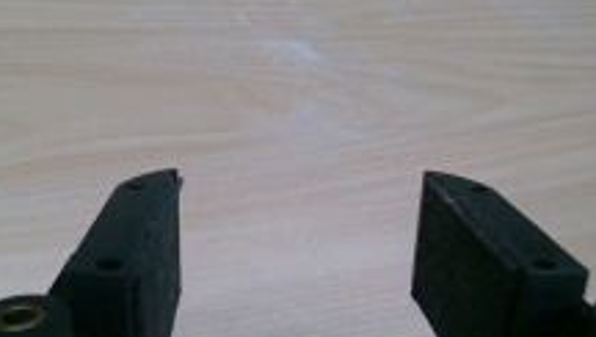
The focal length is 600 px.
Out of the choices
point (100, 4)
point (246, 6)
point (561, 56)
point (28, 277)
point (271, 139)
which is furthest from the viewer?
point (561, 56)

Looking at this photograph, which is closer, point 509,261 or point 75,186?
point 509,261

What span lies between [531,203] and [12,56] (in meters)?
0.205

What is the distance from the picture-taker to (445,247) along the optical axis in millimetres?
103

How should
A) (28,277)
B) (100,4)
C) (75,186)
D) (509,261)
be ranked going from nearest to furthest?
(509,261), (28,277), (75,186), (100,4)

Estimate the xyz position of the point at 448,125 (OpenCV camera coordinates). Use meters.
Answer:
(0.062, -0.017, 0.257)

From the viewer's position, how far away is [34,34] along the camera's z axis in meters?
0.232

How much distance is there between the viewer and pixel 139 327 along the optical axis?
7.9cm

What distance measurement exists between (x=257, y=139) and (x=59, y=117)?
0.233 feet

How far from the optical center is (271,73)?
0.823ft

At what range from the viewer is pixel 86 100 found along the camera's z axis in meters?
0.216

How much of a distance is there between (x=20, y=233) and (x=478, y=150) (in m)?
0.177

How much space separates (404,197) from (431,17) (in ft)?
0.404

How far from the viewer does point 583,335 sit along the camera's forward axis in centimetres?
7.9

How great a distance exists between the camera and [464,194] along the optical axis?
105 millimetres

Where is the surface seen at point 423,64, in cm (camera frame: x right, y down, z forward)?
(5.6, -4.6, 28.0)

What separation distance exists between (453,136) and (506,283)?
0.177 meters

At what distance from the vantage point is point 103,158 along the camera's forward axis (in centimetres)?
20.0

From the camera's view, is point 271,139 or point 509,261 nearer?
point 509,261

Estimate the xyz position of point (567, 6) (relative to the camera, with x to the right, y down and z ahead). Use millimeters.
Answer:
(149, -89, 350)

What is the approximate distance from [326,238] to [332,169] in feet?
0.104

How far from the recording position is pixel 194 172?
20.7 cm

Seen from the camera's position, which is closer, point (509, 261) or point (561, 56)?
point (509, 261)
